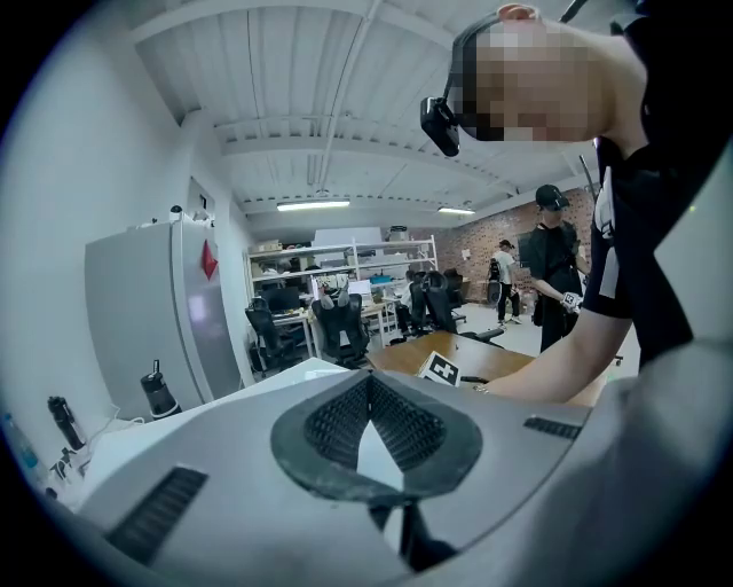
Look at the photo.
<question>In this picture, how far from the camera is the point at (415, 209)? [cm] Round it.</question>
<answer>Its depth is about 388 centimetres.</answer>
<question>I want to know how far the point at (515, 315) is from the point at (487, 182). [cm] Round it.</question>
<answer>I get 268 centimetres.</answer>
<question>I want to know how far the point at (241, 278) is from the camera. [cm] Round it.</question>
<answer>Looks like 243 centimetres.</answer>
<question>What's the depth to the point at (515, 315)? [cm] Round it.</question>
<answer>Approximately 286 centimetres.</answer>
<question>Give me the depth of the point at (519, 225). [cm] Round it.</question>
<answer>Somewhere near 313 centimetres.</answer>
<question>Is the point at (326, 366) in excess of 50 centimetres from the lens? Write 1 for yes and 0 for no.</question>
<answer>0</answer>
